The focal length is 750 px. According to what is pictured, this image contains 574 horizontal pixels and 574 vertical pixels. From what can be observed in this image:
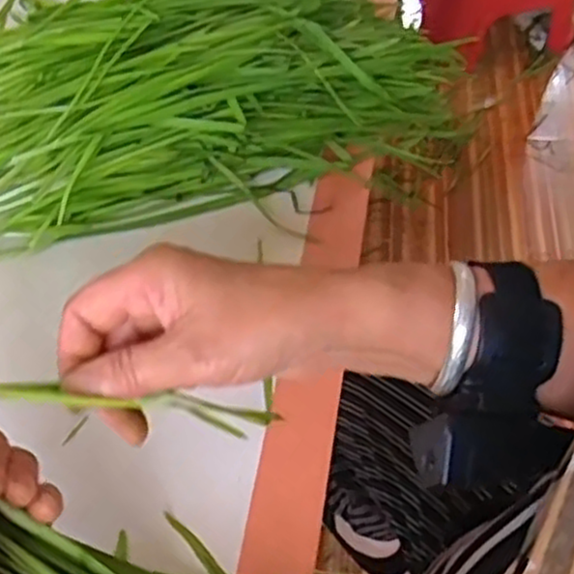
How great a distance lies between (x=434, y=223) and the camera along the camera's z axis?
1470 millimetres

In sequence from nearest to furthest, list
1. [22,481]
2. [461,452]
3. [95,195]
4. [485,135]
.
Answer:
[22,481]
[461,452]
[95,195]
[485,135]

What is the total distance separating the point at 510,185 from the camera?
151.7 centimetres

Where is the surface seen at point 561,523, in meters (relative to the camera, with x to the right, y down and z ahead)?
(0.088, 0.076, 0.247)

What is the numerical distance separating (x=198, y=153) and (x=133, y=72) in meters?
0.065

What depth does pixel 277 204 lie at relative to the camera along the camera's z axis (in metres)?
0.476

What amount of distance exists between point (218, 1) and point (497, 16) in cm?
138.0

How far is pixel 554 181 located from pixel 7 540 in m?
1.392

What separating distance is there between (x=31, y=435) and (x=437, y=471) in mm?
196

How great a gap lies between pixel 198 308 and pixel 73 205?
0.617ft

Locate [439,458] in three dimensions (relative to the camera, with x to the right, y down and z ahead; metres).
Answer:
(0.065, 0.073, 0.325)

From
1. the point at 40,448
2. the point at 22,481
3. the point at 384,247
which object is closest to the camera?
the point at 22,481

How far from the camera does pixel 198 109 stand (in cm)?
45.3

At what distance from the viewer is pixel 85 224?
0.458m

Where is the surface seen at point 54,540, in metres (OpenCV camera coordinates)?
(-0.092, 0.100, 0.303)

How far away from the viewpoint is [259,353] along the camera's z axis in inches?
12.00

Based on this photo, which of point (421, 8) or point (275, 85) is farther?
point (421, 8)

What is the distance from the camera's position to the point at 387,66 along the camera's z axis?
0.524 metres

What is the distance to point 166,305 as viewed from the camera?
1.032 feet

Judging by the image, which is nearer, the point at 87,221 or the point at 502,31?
the point at 87,221

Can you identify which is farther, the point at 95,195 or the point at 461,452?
the point at 95,195

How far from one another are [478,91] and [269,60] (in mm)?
1265

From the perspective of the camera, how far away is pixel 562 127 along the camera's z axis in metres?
1.574
